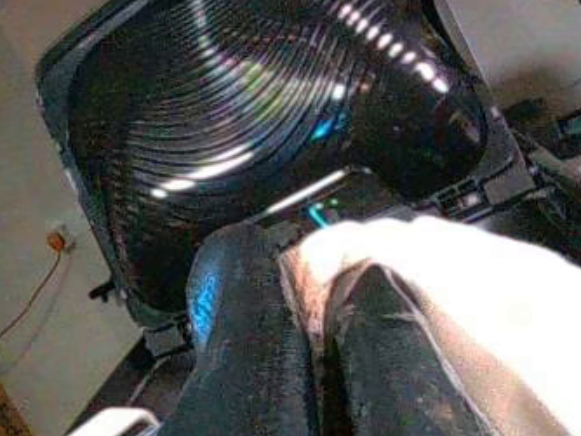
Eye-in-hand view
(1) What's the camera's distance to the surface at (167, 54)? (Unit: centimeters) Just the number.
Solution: 75.0
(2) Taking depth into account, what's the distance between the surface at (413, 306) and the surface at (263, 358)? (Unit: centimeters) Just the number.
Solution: 1.9
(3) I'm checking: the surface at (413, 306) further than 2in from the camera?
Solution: yes
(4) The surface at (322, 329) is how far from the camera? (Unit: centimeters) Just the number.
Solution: 8.5
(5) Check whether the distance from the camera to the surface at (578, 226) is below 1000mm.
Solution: yes
